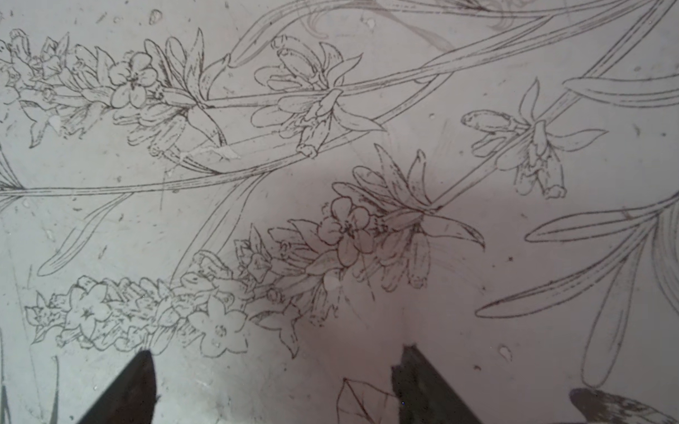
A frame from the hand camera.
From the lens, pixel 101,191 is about 13.5 centimetres away.
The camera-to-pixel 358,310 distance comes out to 14.1 centimetres.
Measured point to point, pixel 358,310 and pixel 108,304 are 9.3 centimetres apart.
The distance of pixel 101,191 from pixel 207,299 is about 5.8 centimetres.
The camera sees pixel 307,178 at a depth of 14.0 centimetres.
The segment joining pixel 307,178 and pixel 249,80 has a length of 4.3 centimetres.
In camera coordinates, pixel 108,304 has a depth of 13.5 centimetres.
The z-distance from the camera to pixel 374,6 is 14.3 centimetres.
